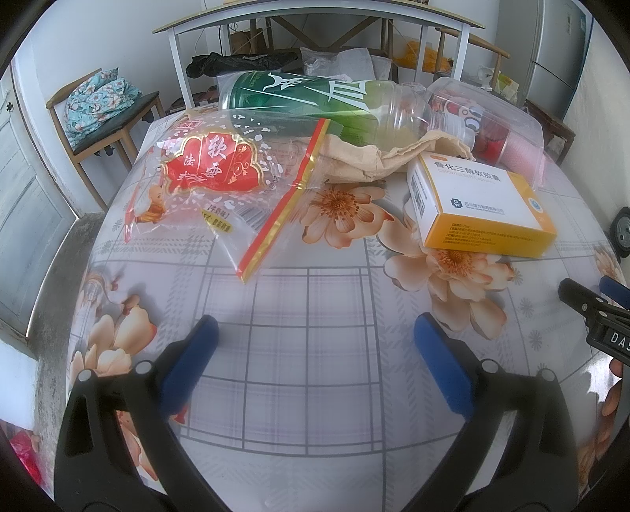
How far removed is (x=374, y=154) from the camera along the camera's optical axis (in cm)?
14.6

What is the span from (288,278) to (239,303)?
31 mm

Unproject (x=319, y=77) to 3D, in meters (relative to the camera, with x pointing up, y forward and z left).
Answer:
(0.153, 0.176, -0.002)

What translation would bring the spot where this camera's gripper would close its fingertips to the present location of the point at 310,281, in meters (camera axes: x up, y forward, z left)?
(0.018, 0.005, 0.004)

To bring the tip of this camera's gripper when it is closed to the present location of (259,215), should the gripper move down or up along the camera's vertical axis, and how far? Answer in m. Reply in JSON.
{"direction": "up", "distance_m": 0.054}

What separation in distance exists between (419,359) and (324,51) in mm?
1608

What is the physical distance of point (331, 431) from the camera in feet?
0.288

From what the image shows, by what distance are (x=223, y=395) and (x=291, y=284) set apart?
7.1 centimetres

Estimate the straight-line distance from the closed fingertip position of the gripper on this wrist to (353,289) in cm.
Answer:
2.4

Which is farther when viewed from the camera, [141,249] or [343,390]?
[141,249]

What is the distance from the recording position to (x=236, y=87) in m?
0.176

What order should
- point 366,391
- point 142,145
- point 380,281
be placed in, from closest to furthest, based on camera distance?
point 366,391 < point 380,281 < point 142,145

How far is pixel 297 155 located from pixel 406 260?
0.324 ft

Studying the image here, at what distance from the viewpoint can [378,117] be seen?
0.544 feet

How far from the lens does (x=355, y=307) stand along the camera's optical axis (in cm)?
12.6

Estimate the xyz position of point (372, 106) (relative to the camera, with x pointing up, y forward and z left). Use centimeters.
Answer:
(11.3, 16.4, -4.3)

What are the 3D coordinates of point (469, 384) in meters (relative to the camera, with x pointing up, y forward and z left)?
(-0.040, 0.053, -0.045)

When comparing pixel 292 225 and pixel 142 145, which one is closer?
pixel 292 225

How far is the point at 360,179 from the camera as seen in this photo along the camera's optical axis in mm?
162

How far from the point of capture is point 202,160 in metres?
0.155

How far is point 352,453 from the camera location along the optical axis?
81 millimetres

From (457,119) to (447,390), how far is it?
212mm

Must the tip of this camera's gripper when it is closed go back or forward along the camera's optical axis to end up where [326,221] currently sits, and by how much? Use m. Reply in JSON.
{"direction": "forward", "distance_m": 0.032}

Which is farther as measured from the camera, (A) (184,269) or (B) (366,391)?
(A) (184,269)

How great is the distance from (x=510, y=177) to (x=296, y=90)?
0.650 ft

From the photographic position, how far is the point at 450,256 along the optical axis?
145mm

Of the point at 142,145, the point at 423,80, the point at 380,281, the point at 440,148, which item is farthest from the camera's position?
the point at 423,80
